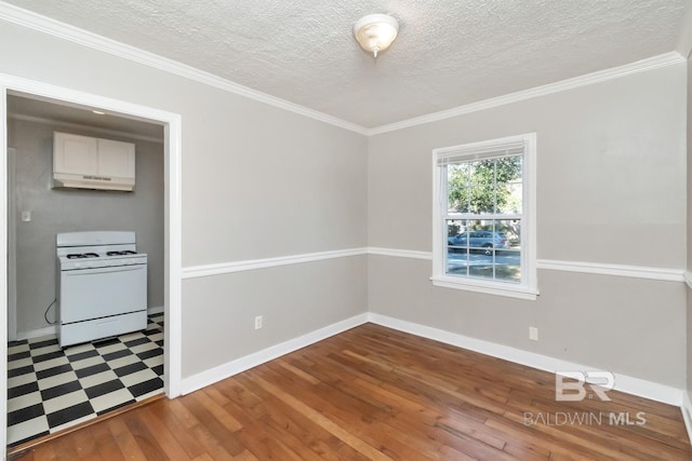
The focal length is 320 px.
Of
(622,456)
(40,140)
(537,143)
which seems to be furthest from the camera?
(40,140)

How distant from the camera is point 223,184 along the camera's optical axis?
2658 millimetres

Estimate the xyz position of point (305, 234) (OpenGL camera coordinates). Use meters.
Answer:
(-0.43, -0.05, -3.38)

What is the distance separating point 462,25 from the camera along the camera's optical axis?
1870 millimetres

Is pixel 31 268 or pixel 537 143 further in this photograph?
pixel 31 268

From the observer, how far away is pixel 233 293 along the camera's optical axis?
2.76 metres

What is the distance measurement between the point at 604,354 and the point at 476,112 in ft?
7.72

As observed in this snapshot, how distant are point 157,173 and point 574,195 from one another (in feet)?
15.9

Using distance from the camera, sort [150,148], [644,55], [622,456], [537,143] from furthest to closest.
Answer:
[150,148] > [537,143] > [644,55] > [622,456]

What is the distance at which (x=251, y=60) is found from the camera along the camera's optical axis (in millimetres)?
2311

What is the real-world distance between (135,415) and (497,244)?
10.7 ft

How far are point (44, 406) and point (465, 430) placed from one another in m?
2.83

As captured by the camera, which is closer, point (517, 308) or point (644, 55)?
point (644, 55)

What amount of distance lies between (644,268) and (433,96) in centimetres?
214

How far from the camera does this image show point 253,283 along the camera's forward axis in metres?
2.91

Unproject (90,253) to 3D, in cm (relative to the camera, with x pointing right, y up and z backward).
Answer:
(-300, -27, -378)

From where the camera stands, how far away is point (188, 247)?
2461mm

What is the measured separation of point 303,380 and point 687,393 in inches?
106

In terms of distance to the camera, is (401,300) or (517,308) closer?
(517,308)

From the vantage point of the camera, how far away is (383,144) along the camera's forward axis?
3939 millimetres

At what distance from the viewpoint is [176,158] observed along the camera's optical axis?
2.38 metres

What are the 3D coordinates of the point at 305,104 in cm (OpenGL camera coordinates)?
(-40, 125, -318)

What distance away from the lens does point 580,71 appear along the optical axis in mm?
2459
